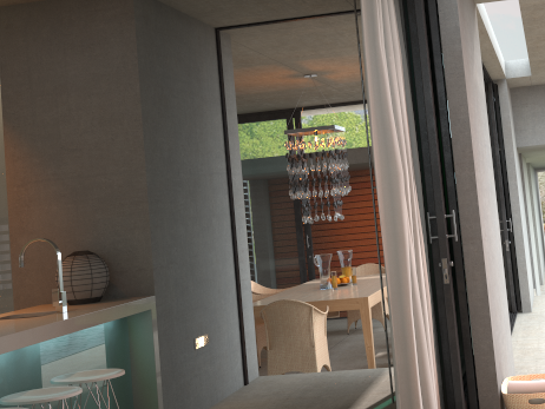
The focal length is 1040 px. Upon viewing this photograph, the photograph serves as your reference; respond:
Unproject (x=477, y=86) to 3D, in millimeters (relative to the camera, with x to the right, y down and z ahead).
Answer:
(1510, -867, 7568)

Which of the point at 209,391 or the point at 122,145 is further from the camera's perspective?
the point at 209,391

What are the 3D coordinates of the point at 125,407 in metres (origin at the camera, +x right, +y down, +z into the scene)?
(-0.91, 1.27, 6.82)

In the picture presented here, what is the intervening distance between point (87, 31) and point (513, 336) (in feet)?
23.2

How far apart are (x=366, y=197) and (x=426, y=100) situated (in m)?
13.2

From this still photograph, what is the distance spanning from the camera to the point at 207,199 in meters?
8.15

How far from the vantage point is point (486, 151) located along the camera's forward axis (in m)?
7.88

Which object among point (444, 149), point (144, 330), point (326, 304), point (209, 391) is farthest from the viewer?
point (326, 304)

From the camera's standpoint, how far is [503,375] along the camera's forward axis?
7.00 metres

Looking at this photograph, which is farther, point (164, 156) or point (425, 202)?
point (164, 156)

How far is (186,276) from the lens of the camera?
7588 mm

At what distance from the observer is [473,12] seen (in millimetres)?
8156

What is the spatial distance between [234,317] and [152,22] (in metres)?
2.56

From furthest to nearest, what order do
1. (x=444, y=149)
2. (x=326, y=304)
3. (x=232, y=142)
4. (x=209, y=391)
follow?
(x=326, y=304)
(x=232, y=142)
(x=209, y=391)
(x=444, y=149)

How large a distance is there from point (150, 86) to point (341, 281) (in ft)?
17.6

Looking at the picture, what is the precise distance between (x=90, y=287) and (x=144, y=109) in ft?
4.01

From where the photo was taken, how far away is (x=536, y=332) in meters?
12.3

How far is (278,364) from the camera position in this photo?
985cm

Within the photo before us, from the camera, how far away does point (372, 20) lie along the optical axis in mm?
5815

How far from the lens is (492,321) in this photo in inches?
258

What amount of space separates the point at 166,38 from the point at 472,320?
299 cm

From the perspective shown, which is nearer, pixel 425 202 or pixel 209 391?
pixel 425 202

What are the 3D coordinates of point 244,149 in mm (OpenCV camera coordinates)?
(-424, -865, 16237)
